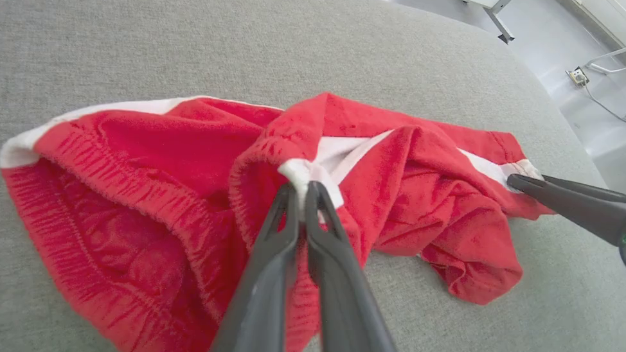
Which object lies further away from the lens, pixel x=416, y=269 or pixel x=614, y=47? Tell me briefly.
The more distant is pixel x=614, y=47.
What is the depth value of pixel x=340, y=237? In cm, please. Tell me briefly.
Roughly 8.7 cm from the viewpoint.
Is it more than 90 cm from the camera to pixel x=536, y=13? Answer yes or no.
Yes
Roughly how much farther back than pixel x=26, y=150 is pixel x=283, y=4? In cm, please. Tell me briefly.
Looks like 15.0 cm.
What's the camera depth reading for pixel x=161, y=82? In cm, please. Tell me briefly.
About 17.1 cm.
